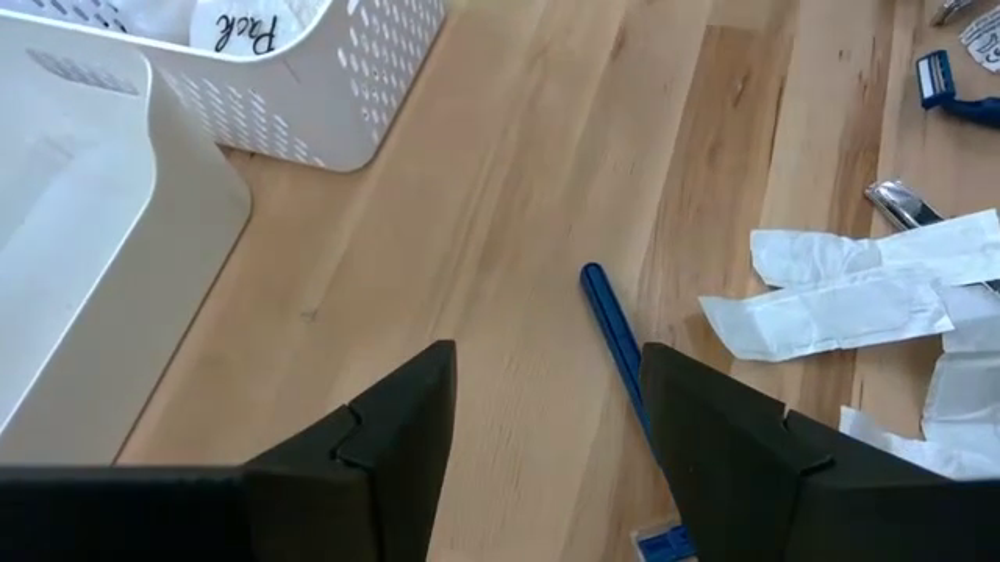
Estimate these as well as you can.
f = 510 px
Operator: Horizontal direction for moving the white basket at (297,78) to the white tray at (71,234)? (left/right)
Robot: left
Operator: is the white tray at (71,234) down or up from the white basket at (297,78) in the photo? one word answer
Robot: down
